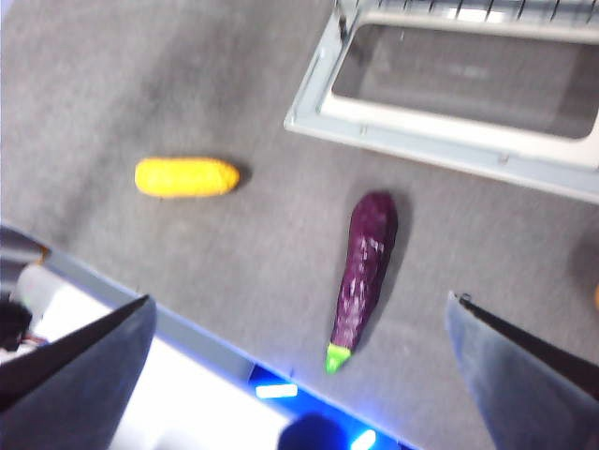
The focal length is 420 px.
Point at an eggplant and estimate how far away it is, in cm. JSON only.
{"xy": [372, 225], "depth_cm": 36.5}
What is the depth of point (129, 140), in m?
0.561
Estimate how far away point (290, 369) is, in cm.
40.7
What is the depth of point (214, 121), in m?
0.512
